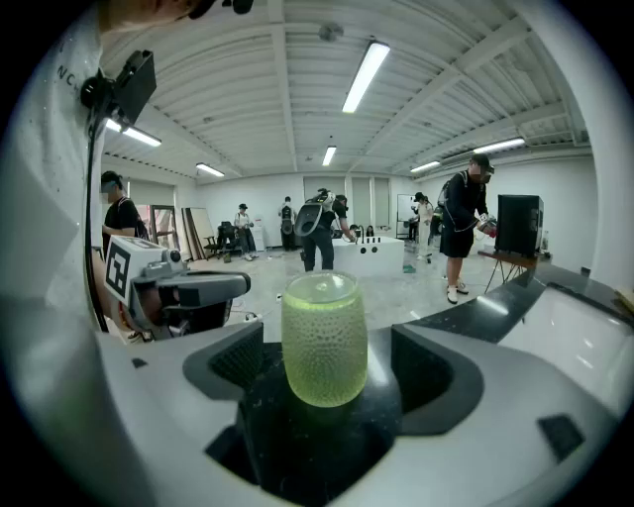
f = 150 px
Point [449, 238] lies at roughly 1.42 m from the camera.
